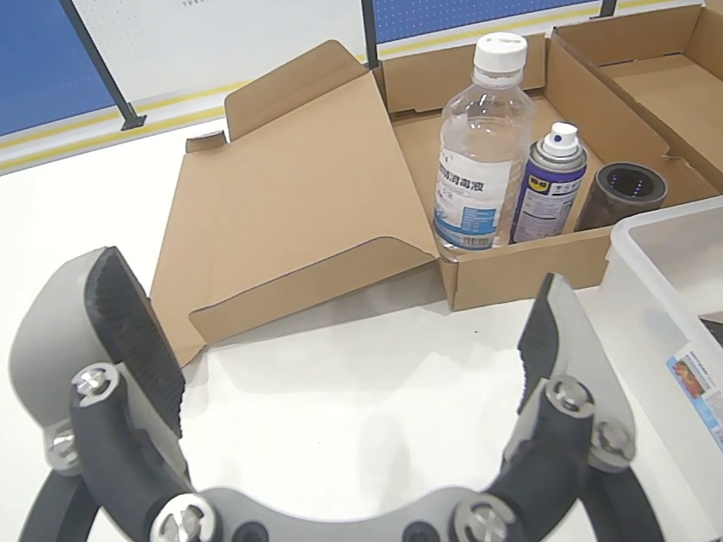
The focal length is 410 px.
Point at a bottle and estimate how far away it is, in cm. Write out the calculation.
Location: (490, 118)
Endpoints: (441, 139), (527, 147)
Size in pixels = √((527 - 441)² + (147 - 139)²) = 86 px
Actual size ≈ 5.8 cm
Distance = focal length · actual size / size in pixels = 410 · 5.8 / 86 = 27.7 cm
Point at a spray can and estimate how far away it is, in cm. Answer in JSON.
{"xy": [558, 159], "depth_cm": 29.4}
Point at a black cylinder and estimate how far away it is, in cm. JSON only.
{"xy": [622, 189], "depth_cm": 31.7}
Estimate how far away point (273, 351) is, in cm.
33.8
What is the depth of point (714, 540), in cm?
21.3
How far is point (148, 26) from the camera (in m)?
2.126
